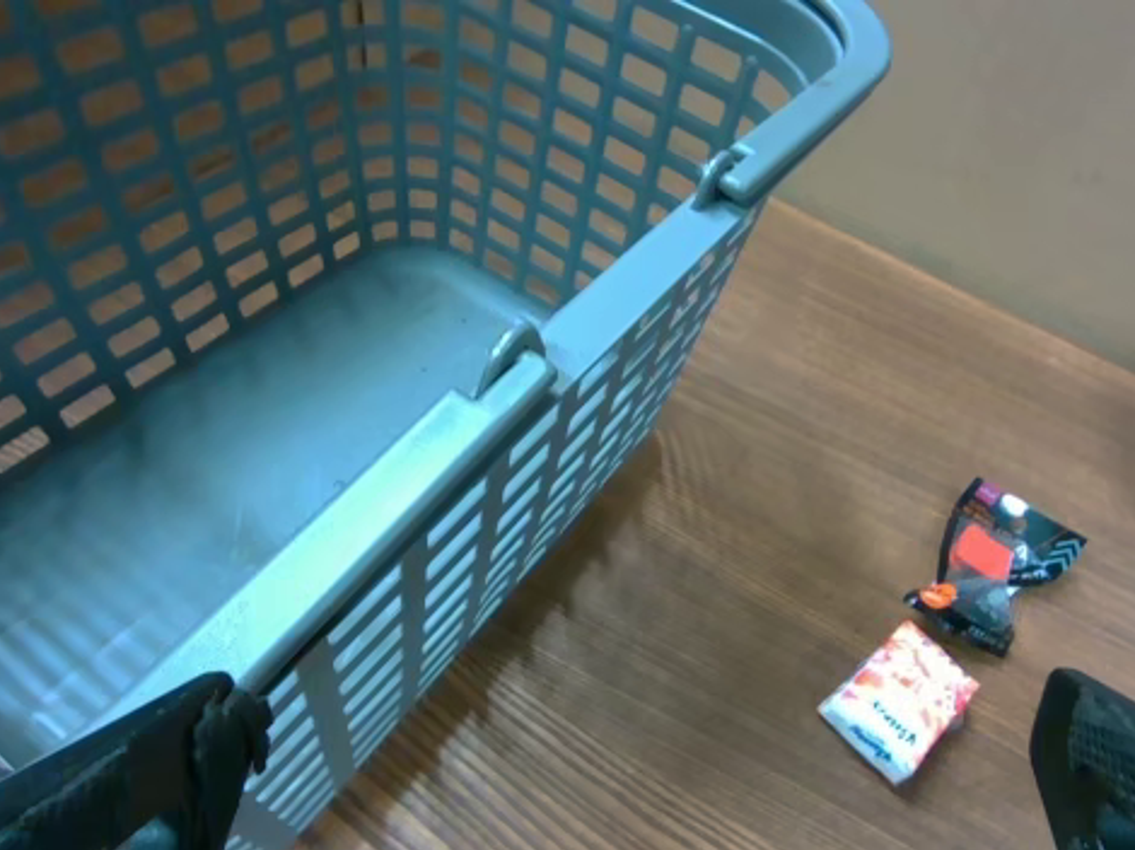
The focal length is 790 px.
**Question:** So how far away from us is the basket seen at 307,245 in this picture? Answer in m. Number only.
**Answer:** 0.49

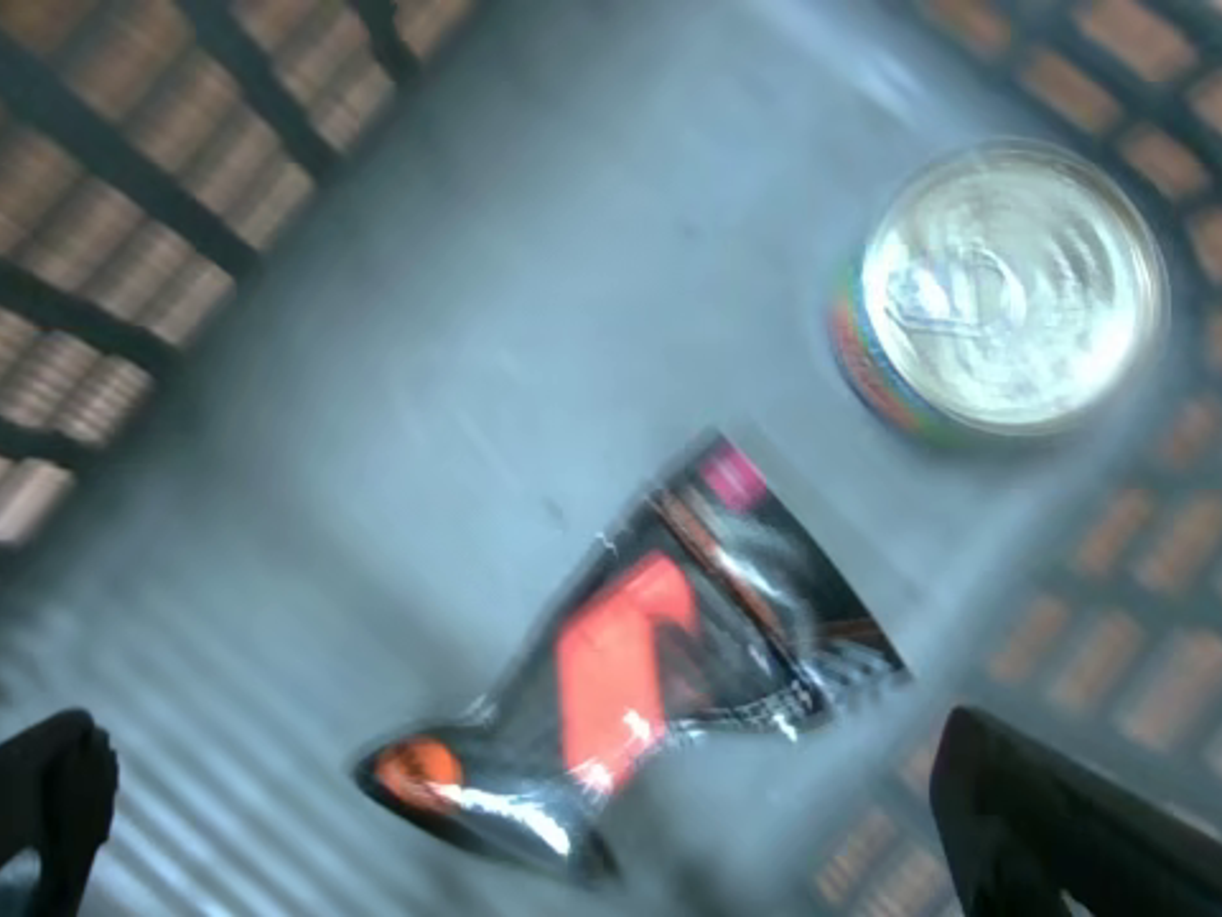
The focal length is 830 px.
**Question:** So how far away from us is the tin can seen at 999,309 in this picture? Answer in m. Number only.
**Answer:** 0.25

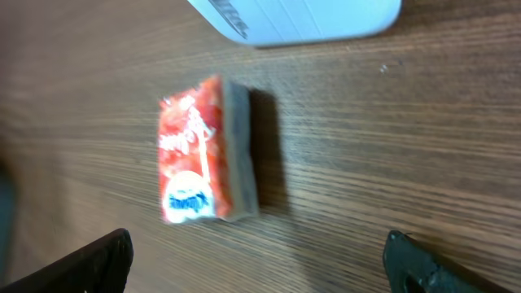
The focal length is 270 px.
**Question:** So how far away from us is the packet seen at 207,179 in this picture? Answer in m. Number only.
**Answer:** 0.12

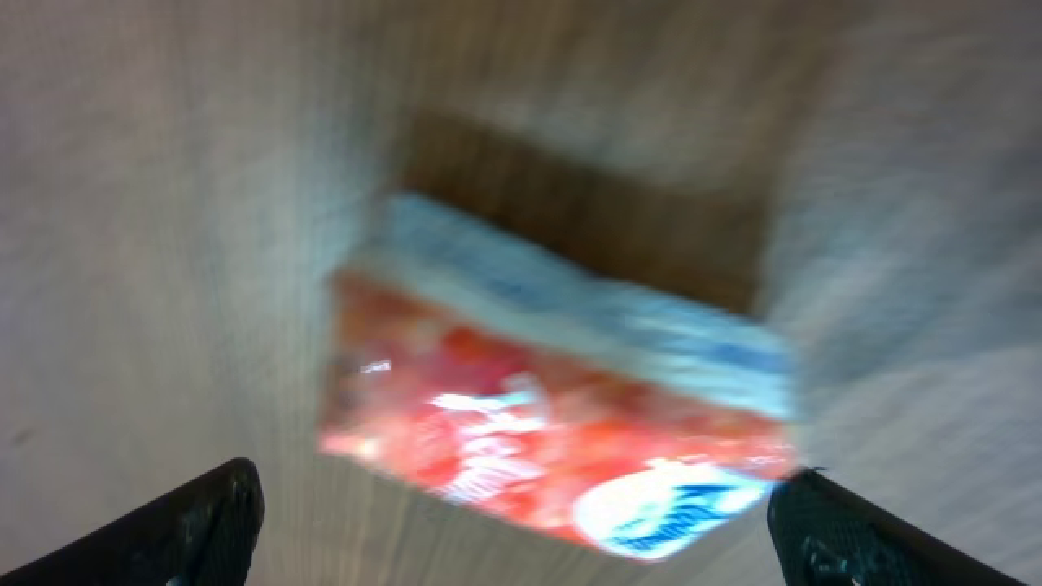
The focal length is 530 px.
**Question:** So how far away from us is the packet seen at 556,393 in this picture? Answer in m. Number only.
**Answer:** 0.07

